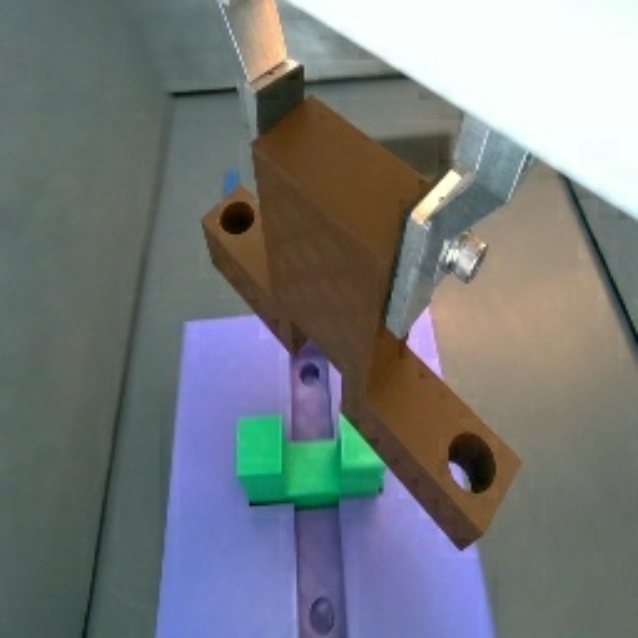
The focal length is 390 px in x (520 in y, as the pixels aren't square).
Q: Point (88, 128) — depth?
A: 45.7 centimetres.
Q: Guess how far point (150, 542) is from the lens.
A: 33.9 centimetres.
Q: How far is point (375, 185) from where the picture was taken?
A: 13.9 centimetres.
